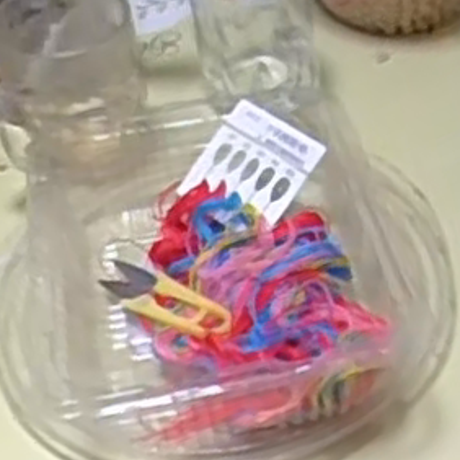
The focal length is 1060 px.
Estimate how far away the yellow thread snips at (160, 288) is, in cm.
53.3
